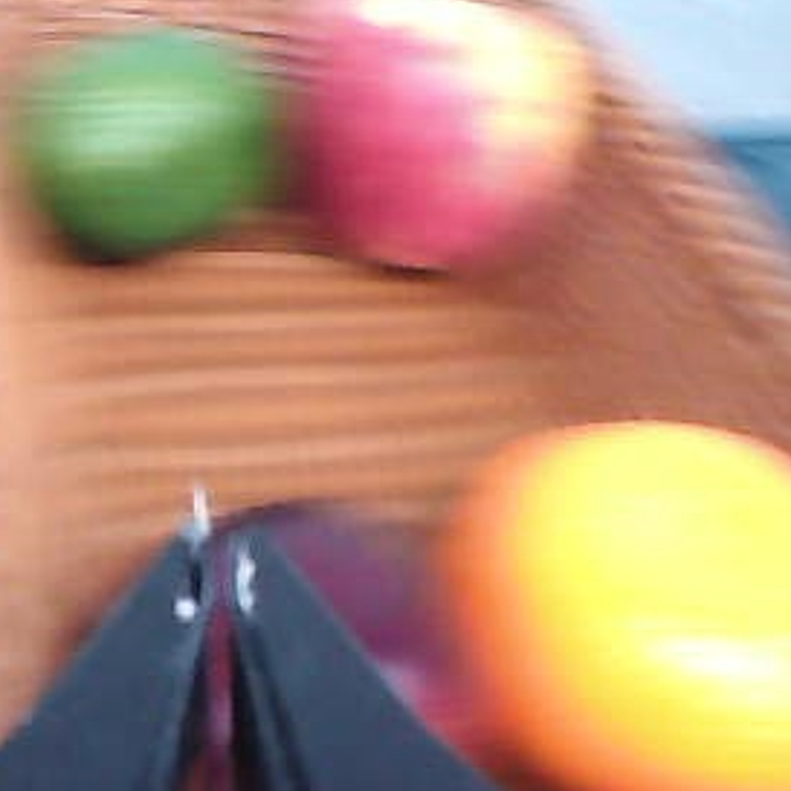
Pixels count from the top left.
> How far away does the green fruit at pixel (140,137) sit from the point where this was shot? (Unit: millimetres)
323mm
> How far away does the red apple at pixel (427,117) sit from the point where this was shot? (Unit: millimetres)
325mm
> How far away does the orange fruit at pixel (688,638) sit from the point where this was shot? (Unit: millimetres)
213mm
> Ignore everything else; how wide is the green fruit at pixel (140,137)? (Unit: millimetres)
67mm
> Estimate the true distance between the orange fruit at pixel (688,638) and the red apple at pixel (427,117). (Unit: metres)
0.15m
